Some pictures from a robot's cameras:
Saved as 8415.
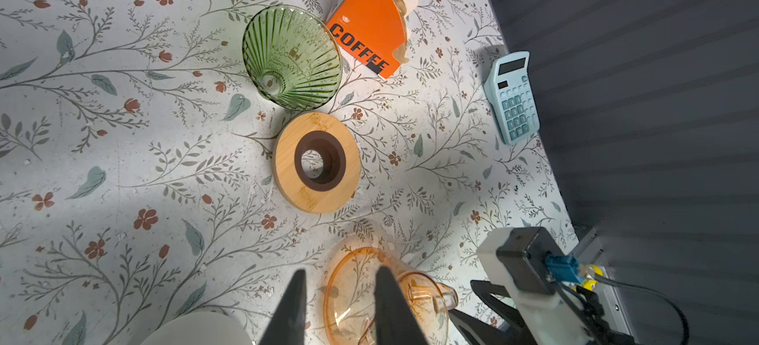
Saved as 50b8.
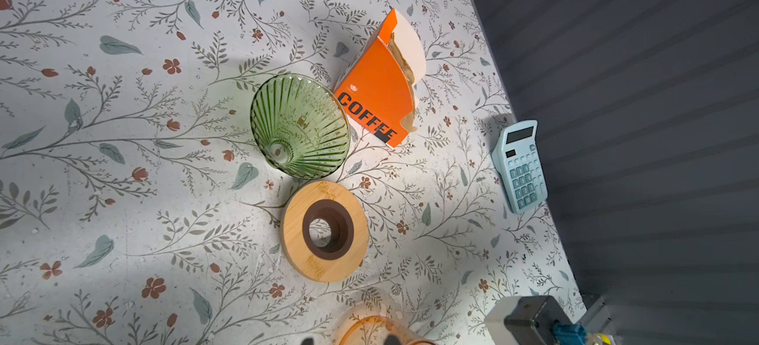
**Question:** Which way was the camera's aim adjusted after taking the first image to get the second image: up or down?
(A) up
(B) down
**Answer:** A

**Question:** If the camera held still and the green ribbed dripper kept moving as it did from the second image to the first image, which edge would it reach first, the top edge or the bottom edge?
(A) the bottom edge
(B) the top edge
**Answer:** B

